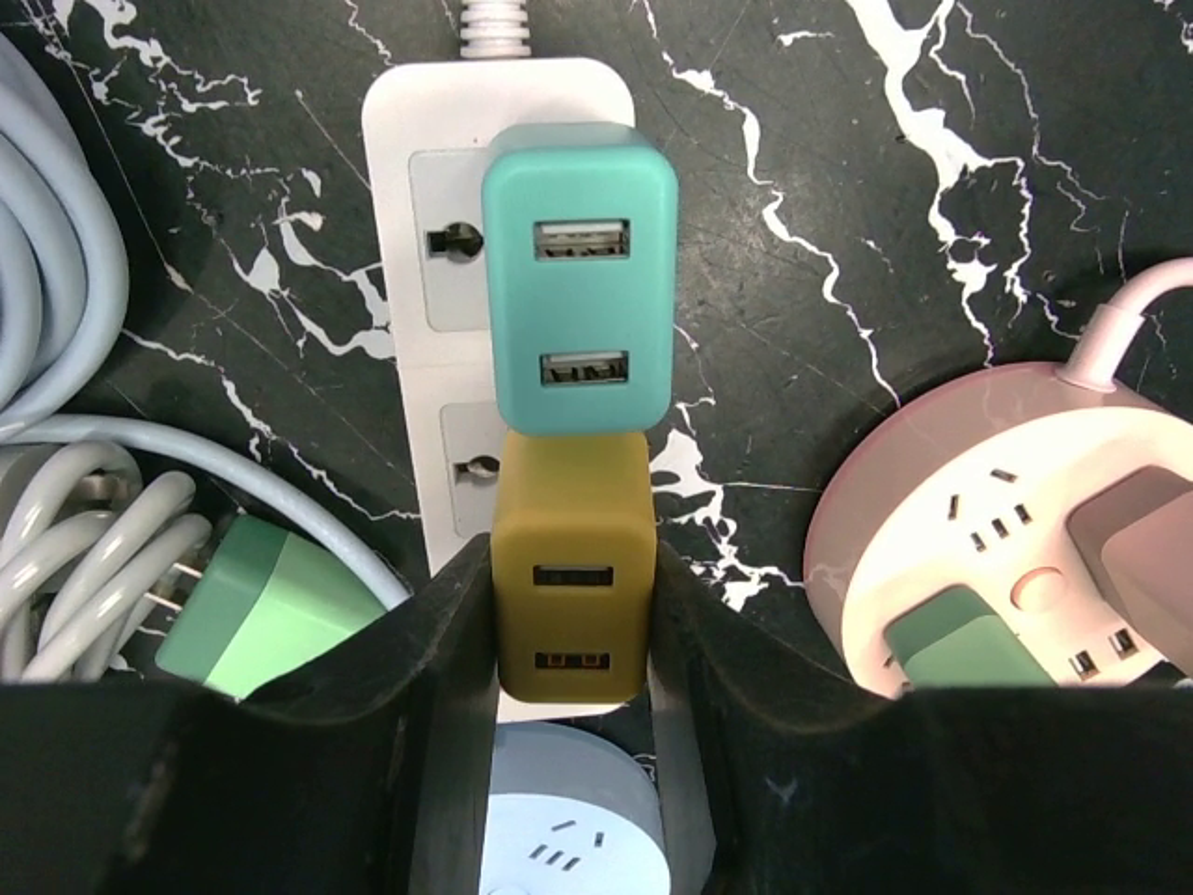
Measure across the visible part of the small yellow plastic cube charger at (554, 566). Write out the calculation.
True size ≈ 2.5 cm
Endpoints: (493, 566), (653, 566)
Apparent size = 653 − 493 = 160 px
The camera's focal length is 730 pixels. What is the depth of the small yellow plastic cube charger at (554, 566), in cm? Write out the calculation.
Distance = focal length × true size ÷ apparent size = 730 × 2.5 ÷ 160 = 11.4 cm
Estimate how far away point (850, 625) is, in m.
0.19
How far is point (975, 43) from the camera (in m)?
0.16
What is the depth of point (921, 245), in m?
0.18
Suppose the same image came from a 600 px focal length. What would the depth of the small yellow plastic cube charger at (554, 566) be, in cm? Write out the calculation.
Distance = focal length × true size ÷ apparent size = 600 × 2.5 ÷ 160 = 9.4 cm
